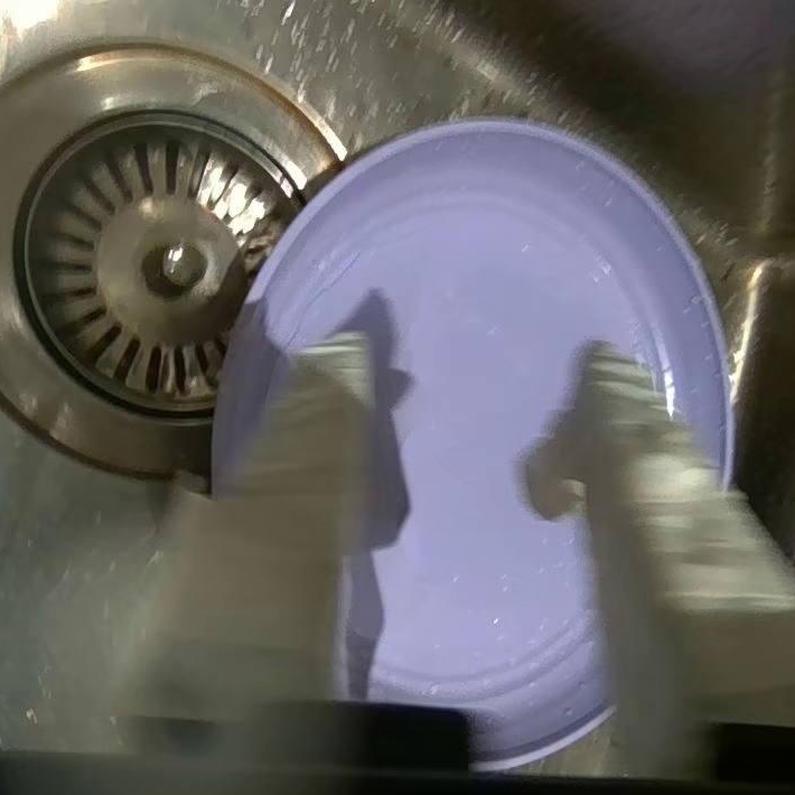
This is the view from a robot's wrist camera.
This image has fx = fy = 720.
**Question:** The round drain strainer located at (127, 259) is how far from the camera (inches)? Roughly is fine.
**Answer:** 8 in.

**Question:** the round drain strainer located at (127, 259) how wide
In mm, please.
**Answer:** 59 mm.

